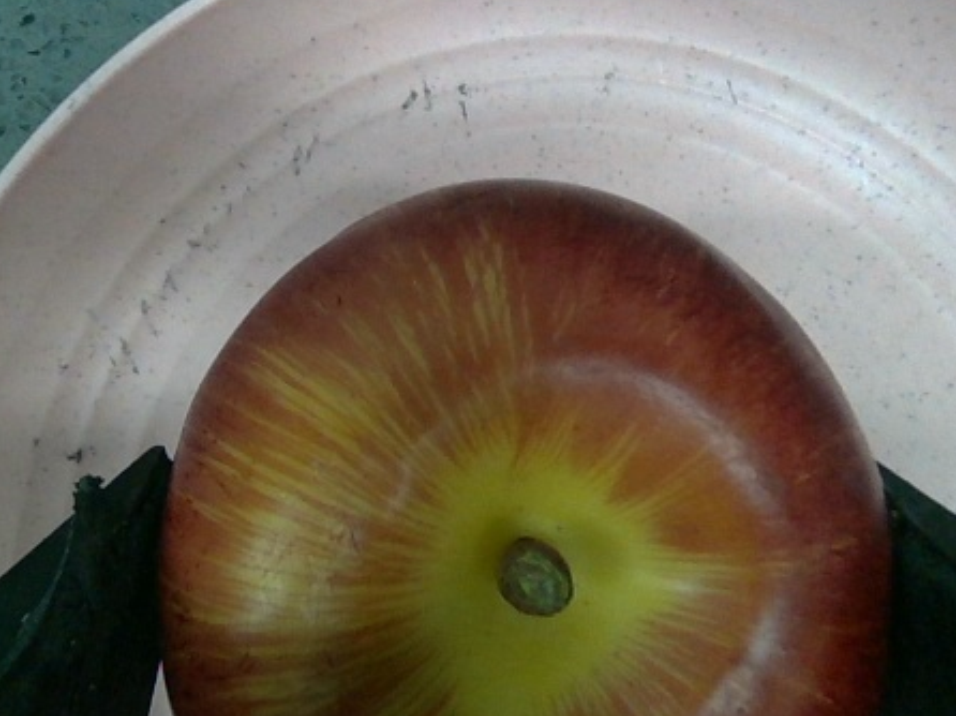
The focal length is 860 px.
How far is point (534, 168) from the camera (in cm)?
15.6
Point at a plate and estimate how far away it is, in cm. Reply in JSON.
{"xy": [753, 69], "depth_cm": 15.4}
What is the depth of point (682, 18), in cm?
15.1
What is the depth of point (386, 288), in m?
0.079
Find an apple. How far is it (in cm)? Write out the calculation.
Position in the image: (524, 545)
Endpoints: (168, 504), (882, 504)
Size in the image = 882 − 168 = 714 px
Actual size ≈ 6.7 cm
Distance from the camera = focal length × actual size ÷ size in the image = 860 × 6.7 ÷ 714 = 8.1 cm
